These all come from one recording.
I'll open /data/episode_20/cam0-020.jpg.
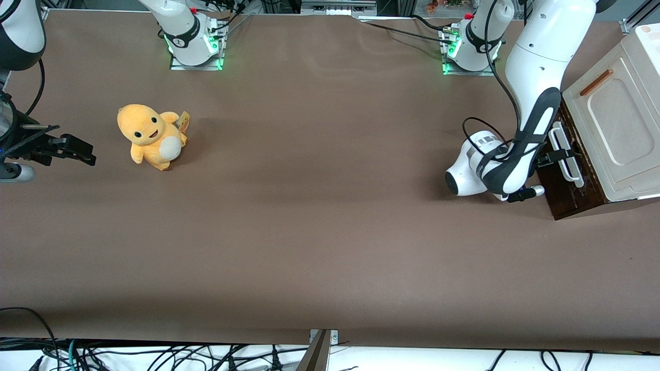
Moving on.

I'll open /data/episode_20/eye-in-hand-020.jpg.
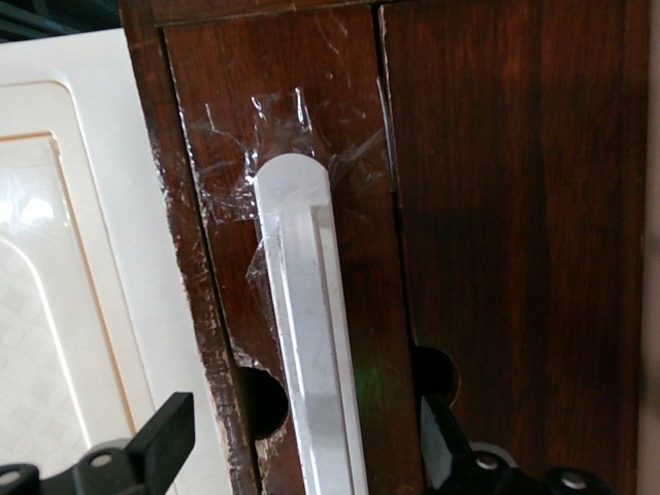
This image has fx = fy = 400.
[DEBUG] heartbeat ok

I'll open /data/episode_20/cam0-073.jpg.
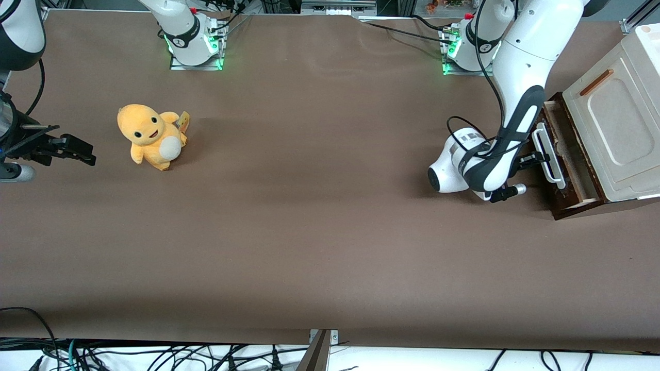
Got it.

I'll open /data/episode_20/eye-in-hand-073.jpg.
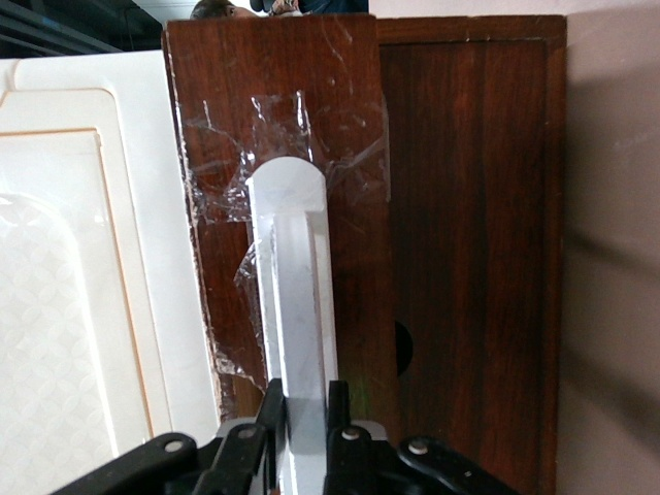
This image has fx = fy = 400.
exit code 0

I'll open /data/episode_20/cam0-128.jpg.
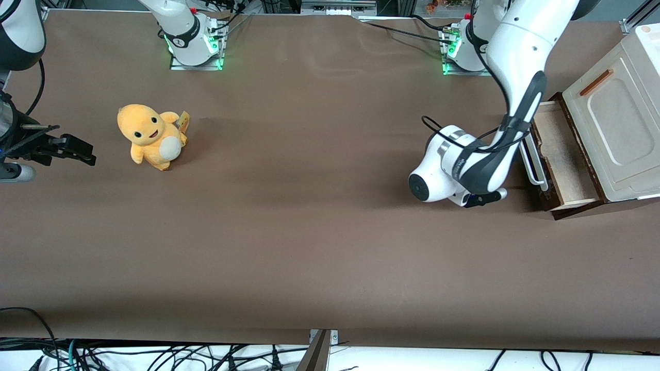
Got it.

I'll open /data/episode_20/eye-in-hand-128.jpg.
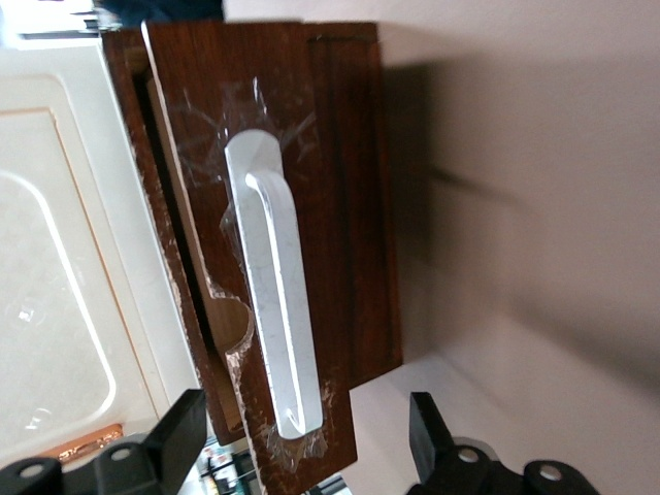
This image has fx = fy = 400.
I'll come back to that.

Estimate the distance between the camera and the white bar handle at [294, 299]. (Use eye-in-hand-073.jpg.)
Roughly 133 millimetres.

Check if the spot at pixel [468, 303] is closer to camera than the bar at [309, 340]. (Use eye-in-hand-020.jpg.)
Nope.

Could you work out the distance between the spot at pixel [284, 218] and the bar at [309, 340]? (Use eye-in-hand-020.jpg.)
Estimated: 45 millimetres.

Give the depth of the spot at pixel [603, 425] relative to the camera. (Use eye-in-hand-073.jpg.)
Estimated at 216 millimetres.

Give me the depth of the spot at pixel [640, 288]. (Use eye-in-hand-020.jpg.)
I'd say 186 millimetres.

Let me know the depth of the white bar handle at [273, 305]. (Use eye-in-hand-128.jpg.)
239 millimetres.

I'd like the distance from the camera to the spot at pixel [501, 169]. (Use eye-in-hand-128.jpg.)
Its depth is about 257 millimetres.

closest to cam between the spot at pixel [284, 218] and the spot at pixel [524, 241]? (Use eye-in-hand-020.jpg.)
It looks like the spot at pixel [284, 218] is nearer.

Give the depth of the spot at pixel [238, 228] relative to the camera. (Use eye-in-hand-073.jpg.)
160 millimetres.

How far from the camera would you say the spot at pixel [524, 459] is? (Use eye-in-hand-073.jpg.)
About 258 millimetres.

